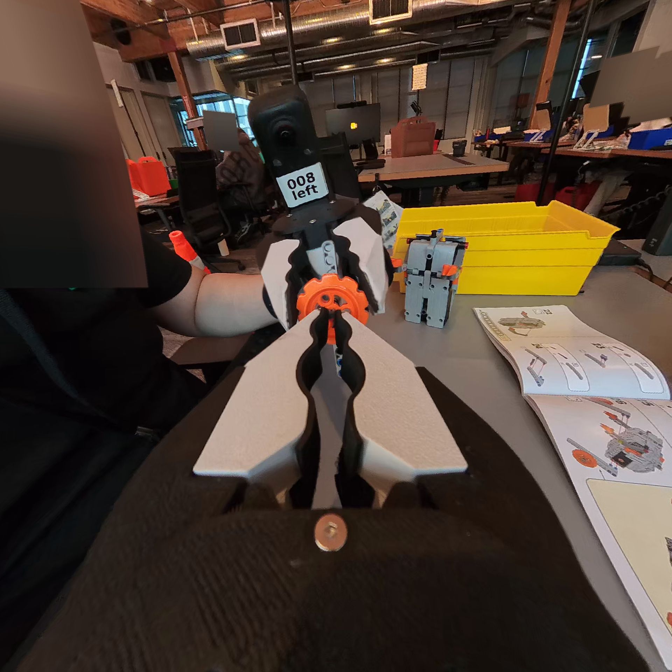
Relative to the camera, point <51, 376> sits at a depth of 20.1 cm.
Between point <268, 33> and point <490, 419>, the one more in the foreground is point <490, 419>.
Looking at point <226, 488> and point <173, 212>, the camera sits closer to point <226, 488>.
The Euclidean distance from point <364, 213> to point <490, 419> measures 21.7 cm.
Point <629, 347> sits 30.1 cm from the camera.
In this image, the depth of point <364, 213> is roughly 22.1 cm.
